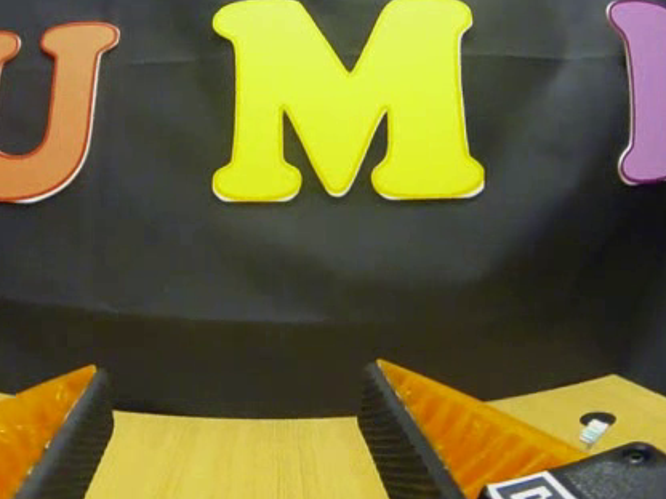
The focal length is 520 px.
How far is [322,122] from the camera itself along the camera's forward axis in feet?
1.964

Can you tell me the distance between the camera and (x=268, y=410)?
661mm

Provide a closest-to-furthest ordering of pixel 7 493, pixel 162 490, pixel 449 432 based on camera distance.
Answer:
pixel 7 493, pixel 449 432, pixel 162 490

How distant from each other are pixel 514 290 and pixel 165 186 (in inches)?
18.80

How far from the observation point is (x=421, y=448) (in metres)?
0.100

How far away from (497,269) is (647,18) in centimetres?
47.7

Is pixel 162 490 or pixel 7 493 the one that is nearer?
pixel 7 493

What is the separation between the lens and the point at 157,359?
0.633m

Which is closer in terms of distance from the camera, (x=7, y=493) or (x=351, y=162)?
(x=7, y=493)

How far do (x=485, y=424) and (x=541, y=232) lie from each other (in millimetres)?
573

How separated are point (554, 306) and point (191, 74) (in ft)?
1.996

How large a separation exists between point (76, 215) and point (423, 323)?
481 millimetres

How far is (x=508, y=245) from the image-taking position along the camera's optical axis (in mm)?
625

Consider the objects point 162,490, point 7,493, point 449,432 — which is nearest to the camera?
point 7,493

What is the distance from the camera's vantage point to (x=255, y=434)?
62.9 cm

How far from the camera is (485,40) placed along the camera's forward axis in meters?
0.590

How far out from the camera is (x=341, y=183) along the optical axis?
0.607 m

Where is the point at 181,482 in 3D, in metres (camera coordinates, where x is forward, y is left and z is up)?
(0.506, 0.152, -0.305)

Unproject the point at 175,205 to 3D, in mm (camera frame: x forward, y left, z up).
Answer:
(622, 198, 61)

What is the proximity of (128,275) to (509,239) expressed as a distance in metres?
0.486

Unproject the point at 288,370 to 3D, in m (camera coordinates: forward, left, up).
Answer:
(0.646, 0.051, -0.179)

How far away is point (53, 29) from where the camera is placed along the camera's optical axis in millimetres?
599

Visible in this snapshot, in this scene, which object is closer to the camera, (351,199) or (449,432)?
(449,432)
